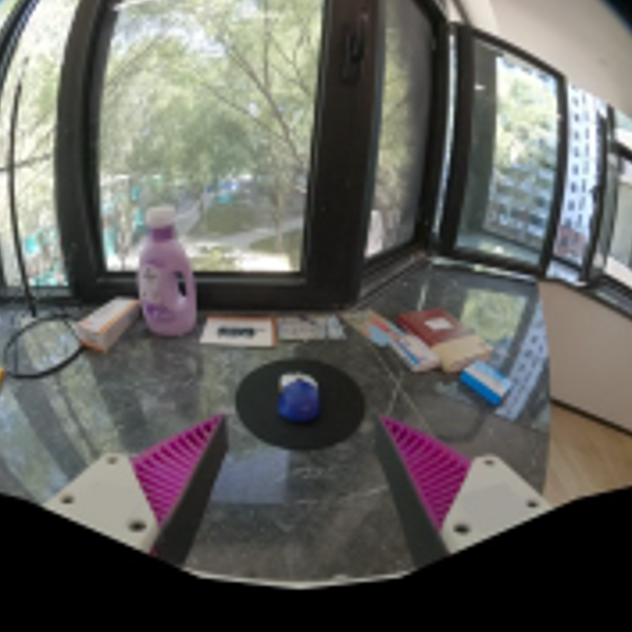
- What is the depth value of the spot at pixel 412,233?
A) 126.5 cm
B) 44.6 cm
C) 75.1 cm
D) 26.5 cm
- A
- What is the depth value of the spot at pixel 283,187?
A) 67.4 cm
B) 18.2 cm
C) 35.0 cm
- A
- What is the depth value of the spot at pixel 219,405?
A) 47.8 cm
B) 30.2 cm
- A
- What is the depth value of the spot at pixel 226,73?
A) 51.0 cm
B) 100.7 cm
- A
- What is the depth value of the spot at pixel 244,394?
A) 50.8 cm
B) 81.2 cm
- A
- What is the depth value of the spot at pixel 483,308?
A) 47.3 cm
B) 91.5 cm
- B
